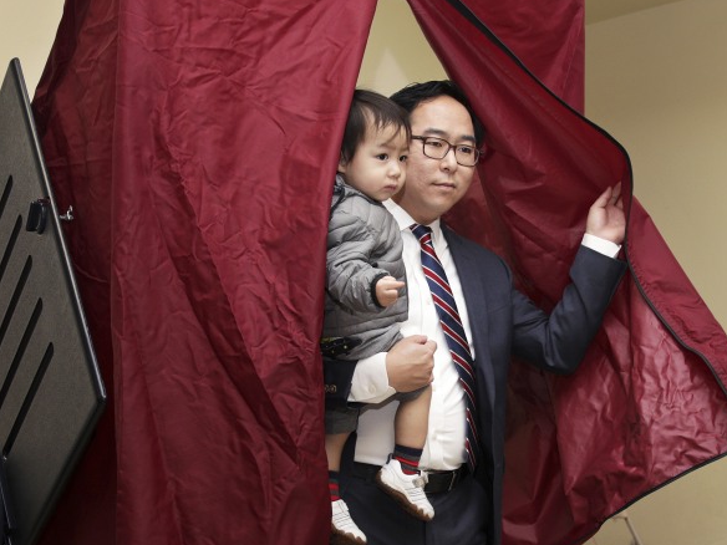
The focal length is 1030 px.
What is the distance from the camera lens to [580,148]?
2062mm

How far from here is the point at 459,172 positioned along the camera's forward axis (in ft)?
6.66

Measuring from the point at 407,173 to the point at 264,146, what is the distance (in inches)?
16.4

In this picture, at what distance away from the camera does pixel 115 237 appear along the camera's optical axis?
5.20 ft

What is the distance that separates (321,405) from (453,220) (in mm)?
802

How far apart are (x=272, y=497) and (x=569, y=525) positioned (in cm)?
84

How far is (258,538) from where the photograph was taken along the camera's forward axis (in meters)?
1.60

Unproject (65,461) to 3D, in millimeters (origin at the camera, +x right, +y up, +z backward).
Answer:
(-437, -277, -1508)

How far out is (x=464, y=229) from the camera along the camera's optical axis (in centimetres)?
233

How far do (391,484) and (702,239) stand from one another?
3627 millimetres

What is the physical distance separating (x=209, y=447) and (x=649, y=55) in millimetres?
4260

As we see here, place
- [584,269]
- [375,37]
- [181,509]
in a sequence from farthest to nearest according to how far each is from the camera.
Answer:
[375,37] → [584,269] → [181,509]

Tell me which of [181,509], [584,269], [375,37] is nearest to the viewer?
[181,509]

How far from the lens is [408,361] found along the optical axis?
1783 mm

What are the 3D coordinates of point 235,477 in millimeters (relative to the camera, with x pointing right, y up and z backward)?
(-200, -321, -1613)

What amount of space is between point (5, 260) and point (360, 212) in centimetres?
62

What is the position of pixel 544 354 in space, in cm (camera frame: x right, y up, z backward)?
(37, -17, -209)

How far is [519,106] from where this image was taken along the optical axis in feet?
6.66

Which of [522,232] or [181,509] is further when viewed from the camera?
[522,232]

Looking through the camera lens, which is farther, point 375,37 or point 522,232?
point 375,37

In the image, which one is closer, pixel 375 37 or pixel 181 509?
pixel 181 509

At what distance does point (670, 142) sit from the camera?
16.9ft

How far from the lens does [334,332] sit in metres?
1.82
